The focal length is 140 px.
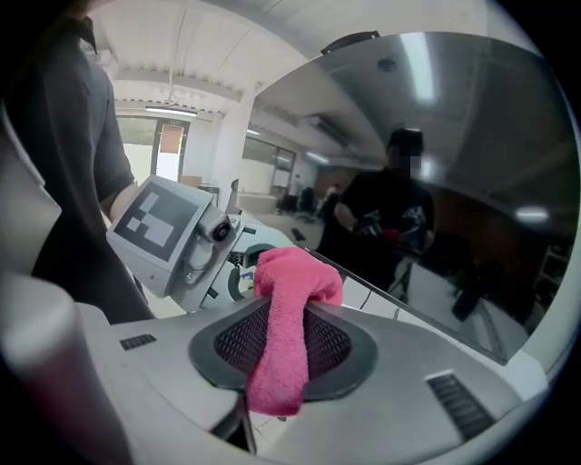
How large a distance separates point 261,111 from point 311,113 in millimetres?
389

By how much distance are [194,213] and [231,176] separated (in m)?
2.852

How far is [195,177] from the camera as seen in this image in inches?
127.68

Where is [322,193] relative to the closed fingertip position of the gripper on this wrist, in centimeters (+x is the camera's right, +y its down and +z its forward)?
(10.2, -15.0, 24.8)

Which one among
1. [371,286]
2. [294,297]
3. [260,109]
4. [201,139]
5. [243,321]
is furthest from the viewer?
[201,139]

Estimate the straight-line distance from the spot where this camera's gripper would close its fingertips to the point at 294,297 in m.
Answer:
0.021

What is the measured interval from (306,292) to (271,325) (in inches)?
1.34

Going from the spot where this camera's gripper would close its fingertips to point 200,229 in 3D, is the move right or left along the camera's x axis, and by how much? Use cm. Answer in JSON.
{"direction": "left", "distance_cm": 6.4}

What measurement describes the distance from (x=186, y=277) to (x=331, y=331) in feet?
0.385

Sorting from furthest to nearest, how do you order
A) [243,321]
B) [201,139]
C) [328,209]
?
[201,139] > [328,209] > [243,321]

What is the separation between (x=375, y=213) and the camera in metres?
0.258

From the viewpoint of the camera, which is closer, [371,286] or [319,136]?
[371,286]

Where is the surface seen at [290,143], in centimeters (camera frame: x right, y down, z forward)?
(1.0, -30.6, 43.9)

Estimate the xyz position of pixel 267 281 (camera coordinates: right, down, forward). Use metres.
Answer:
(-0.016, 0.042, 0.107)

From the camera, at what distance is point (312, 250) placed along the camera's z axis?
1.265 ft

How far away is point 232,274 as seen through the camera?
120 millimetres

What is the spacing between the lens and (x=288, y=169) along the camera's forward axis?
453 millimetres

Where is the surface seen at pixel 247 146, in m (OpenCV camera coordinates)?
(-0.226, -0.475, 0.693)

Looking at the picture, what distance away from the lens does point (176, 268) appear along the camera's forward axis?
0.291 feet

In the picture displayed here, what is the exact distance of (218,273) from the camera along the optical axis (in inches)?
4.50

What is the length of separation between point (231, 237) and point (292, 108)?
55.7cm

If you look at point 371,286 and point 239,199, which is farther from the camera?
point 239,199

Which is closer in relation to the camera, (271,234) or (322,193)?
(271,234)

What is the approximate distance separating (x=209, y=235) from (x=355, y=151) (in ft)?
1.126

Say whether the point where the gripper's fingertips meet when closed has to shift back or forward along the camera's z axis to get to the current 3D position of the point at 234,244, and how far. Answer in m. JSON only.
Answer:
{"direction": "forward", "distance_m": 0.024}

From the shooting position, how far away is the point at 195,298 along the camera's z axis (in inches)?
3.87

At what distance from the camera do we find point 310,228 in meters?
0.389
